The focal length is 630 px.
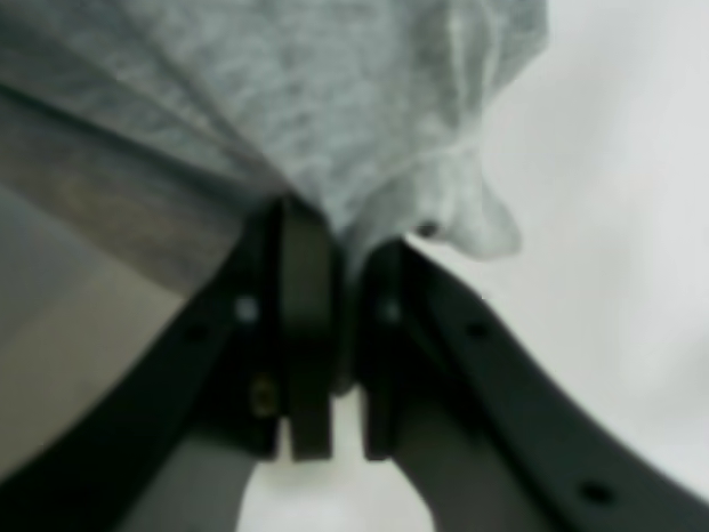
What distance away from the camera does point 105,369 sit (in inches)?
5.61

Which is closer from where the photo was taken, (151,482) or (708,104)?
(151,482)

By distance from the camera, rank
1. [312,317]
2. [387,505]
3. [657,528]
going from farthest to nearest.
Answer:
[387,505] → [312,317] → [657,528]

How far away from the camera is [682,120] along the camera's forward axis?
176 mm

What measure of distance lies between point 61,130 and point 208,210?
0.032 m

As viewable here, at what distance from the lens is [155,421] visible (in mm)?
66

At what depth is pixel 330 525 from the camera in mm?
162

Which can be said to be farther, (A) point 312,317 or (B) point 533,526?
(A) point 312,317

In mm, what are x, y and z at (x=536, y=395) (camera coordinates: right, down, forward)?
(21, 15, 72)

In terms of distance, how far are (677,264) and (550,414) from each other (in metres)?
0.129

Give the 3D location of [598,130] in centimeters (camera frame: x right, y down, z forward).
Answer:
(6.7, -3.7, 17.5)

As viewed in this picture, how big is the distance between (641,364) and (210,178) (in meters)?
0.131

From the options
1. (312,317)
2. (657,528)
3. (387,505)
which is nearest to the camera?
(657,528)

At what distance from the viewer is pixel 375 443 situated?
0.101 meters

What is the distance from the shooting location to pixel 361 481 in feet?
0.531

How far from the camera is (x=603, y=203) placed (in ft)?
0.578

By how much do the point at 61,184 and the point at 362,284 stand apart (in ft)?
0.215

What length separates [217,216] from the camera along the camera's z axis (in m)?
0.117

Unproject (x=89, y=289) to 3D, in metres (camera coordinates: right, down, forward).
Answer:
(-0.061, 0.005, 0.143)

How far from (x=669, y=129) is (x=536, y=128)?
1.48 inches

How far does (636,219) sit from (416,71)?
0.099 meters

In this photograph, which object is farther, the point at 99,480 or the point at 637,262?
the point at 637,262

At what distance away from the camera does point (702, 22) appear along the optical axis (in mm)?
175
